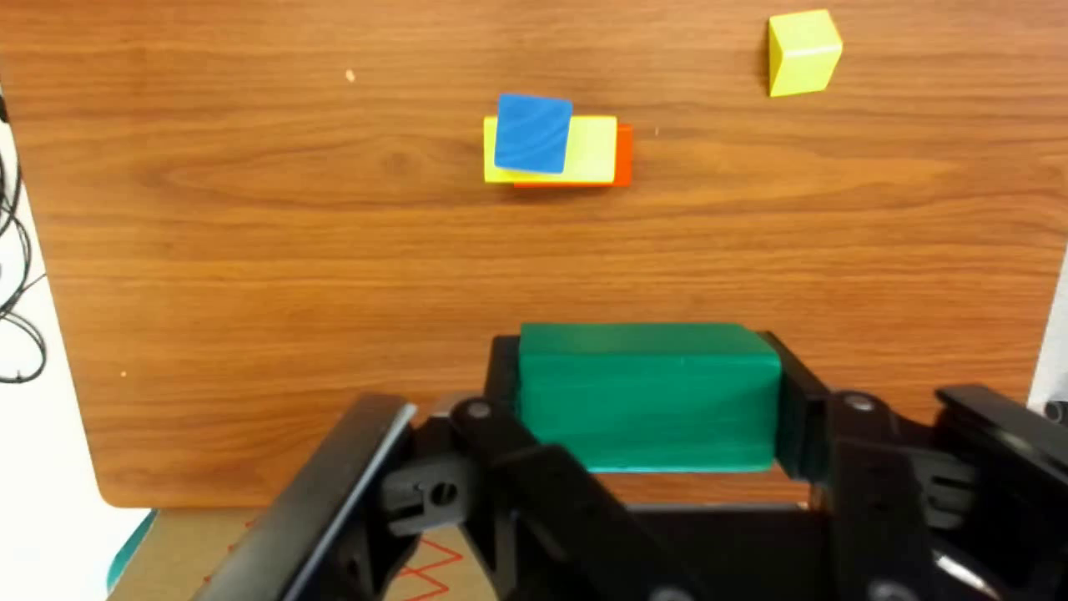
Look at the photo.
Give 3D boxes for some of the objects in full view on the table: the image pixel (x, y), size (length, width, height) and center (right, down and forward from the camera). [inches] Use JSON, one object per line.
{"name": "yellow cube", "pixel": [805, 48], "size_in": [1.5, 1.3, 1.0], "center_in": [5.3, -4.9, 12.3]}

